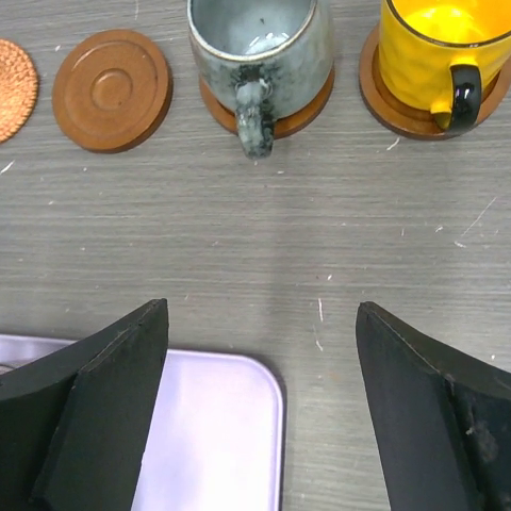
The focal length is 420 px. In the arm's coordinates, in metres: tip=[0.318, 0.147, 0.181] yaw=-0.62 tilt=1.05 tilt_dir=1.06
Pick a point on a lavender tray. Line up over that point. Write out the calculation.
Lavender tray: at (214, 458)
Going straight down, the gripper lands at: (307, 321)
Gap right in the picture: about -0.071 m
Gap up in the picture: about -0.101 m
Picture right, in the arm's axes = (cos(yaw), sin(yaw)) = (cos(-0.62), sin(-0.62)) = (0.814, -0.581)
Picture up, in the arm's axes = (-sin(yaw), cos(yaw)) = (0.581, 0.814)
Move = gap right * picture right + gap up * picture up = -0.071 * (0.814, -0.581) + (-0.101) * (0.581, 0.814) = (-0.116, -0.041) m
New position = tip + move = (0.318, 0.147) + (-0.116, -0.041) = (0.202, 0.106) m
Length of the move = sqrt((-0.116)^2 + (-0.041)^2) = 0.123 m
Lined up before moving (within 0.02 m)? 0.123 >= 0.02, so no
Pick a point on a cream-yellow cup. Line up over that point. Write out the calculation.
Cream-yellow cup: at (444, 50)
Going straight down, the gripper lands at: (307, 321)
Gap right in the picture: about 0.087 m
Gap up in the picture: about 0.145 m
Picture right, in the arm's axes = (cos(yaw), sin(yaw)) = (cos(-0.62), sin(-0.62)) = (0.814, -0.581)
Picture up, in the arm's axes = (-sin(yaw), cos(yaw)) = (0.581, 0.814)
Move = gap right * picture right + gap up * picture up = 0.087 * (0.814, -0.581) + 0.145 * (0.581, 0.814) = (0.155, 0.067) m
New position = tip + move = (0.318, 0.147) + (0.155, 0.067) = (0.473, 0.214) m
Length of the move = sqrt(0.155^2 + 0.067^2) = 0.169 m
Lined up before moving (within 0.02 m)? 0.169 >= 0.02, so no
